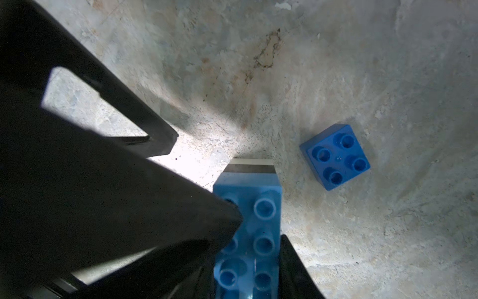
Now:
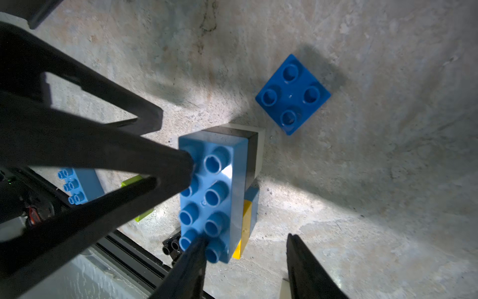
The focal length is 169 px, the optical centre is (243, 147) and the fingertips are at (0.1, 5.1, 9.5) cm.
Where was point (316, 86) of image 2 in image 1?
[364, 159]
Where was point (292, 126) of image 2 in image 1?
[336, 184]
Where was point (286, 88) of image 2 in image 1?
[340, 151]
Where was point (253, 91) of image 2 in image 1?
[292, 136]
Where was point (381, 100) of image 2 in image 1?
[390, 175]
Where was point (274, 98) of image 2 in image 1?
[329, 157]
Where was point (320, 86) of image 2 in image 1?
[366, 159]
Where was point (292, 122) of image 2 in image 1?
[338, 182]
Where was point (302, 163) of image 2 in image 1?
[319, 211]
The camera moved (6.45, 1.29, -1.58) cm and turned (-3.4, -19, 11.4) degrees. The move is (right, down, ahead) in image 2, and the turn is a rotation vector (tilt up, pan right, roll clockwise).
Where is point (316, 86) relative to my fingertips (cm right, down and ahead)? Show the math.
Same point in image 1: (364, 159)
Lens distortion: small
Corrected for the turn = (364, 159) rotated by (3.4, 19, -11.4) degrees = (480, 111)
Shift in x = 480 - 316 = 164 px
Pixels from centre = 480 - 243 = 237 px
Depth = (focal length * move right - pixels from centre * move ahead) / shift = (169 * 6.45 - 237 * (-1.58)) / 164 = (1090.05 - (-374.46)) / 164 = 1464.51 / 164 = 8.9 cm
Right of the camera: about 3.8 cm
Down from the camera: about -3.0 cm
Offset = (right, down, depth) - fingertips = (3.8, -3.0, 8.9) - (0.1, 5.1, 9.5) = (3.7, -8.1, -0.6) cm
Would closing now pinch that exact spot? no
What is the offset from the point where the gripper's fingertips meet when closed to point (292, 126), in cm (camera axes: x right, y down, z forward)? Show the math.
Same point in image 1: (336, 184)
Lens distortion: small
Corrected for the turn = (336, 184) rotated by (3.4, 19, -11.4) degrees = (435, 152)
Shift in x = 435 - 292 = 143 px
Pixels from centre = 435 - 243 = 192 px
Depth = (focal length * move right - pixels from centre * move ahead) / shift = (169 * 6.45 - 192 * (-1.58)) / 143 = (1090.05 - (-303.36)) / 143 = 1393.41 / 143 = 9.7 cm
Right of the camera = (x - centre x) * depth / focal length = (292 - 243) * 9.7 / 169 = 2.8 cm
Down from the camera = (y - centre y) * depth / focal length = (126 - 147) * 9.7 / 169 = -1.2 cm
Offset = (right, down, depth) - fingertips = (2.8, -1.2, 9.7) - (0.1, 5.1, 9.5) = (2.7, -6.3, 0.2) cm
Would closing now pinch that exact spot? no
